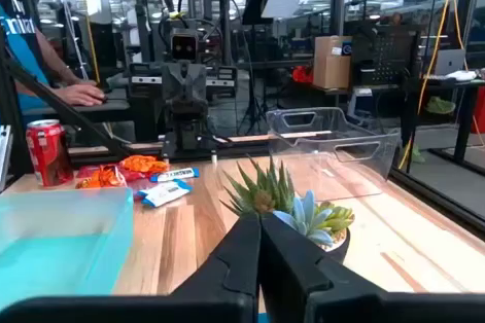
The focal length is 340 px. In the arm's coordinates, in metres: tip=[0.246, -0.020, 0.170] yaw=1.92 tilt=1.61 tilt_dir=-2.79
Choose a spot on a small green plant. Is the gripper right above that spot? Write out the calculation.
Small green plant: pixel (266, 195)
Spot straight below the gripper: below the image
Error right in the image ≈ 0.023 m
Error up in the image ≈ 0.213 m
Image right, in the arm's axes = (cos(yaw), sin(yaw)) = (cos(1.92), sin(1.92)) = (-0.342, 0.940)
Image up, in the arm's axes = (-sin(yaw), cos(yaw)) = (-0.940, -0.342)
Move = error right · image right + error up · image up = 0.023 · (-0.342, 0.940) + 0.213 · (-0.940, -0.342) = (-0.208, -0.051) m
New position = tip + move = (0.246, -0.020) + (-0.208, -0.051) = (0.038, -0.071) m
Length of the move = √((-0.208)² + (-0.051)²) = 0.214 m
Lined up (within 0.02 m)? 0.214 ≥ 0.02, so no
